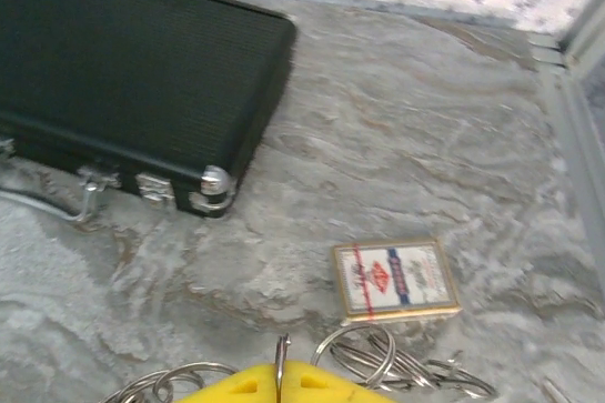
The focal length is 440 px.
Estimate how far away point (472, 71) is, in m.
0.478
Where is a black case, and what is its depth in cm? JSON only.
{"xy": [144, 81], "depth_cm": 34.4}
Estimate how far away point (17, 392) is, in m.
0.285
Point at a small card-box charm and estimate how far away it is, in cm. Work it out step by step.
Position in the image: (394, 281)
Endpoints: (339, 285), (449, 275)
Apparent size = √((449 − 339)² + (285 − 275)²) = 110 px
Actual size ≈ 8.7 cm
Depth = focal length × actual size ÷ apparent size = 440 × 8.7 ÷ 110 = 34.8 cm
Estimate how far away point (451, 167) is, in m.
0.408
